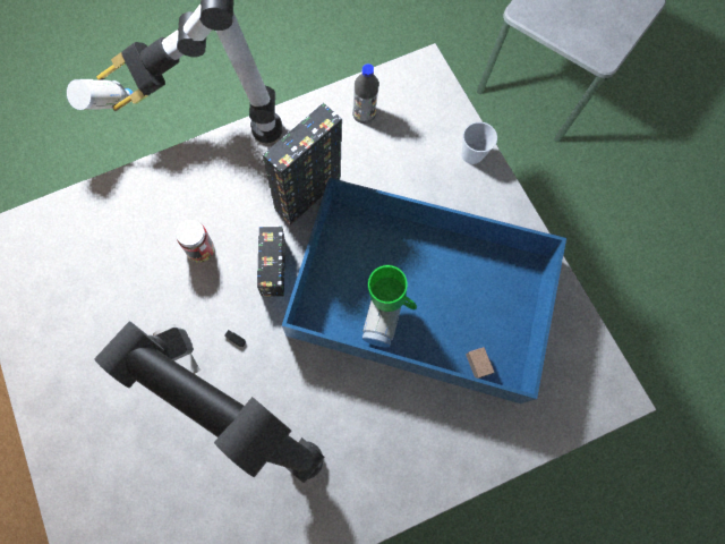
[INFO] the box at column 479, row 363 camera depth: 1.46 m
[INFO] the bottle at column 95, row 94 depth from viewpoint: 1.39 m
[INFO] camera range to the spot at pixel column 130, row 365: 0.79 m
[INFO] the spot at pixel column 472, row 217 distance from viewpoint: 1.49 m
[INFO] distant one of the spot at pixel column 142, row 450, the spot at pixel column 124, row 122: the spot at pixel column 124, row 122
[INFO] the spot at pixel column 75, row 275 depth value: 1.51 m
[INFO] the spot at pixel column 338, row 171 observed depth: 1.57 m
